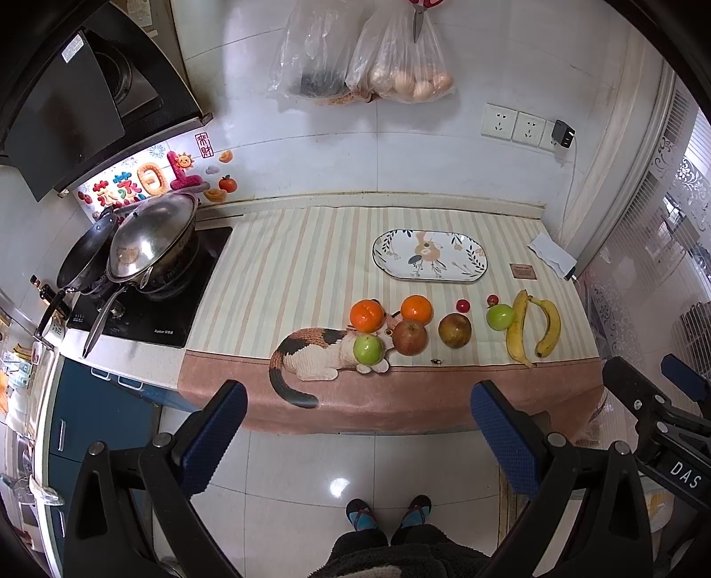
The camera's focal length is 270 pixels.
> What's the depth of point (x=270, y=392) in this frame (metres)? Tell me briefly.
Looks like 0.479 m.
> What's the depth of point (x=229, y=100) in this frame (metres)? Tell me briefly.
Looks like 0.478 m.
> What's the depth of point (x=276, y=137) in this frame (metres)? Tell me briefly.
Looks like 0.588 m.
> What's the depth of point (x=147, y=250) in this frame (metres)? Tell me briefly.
Looks like 0.482 m.
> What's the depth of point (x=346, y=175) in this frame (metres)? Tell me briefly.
Looks like 0.693 m.
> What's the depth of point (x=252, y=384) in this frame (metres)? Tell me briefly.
Looks like 0.488 m.
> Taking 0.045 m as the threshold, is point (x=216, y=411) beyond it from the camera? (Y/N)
Y
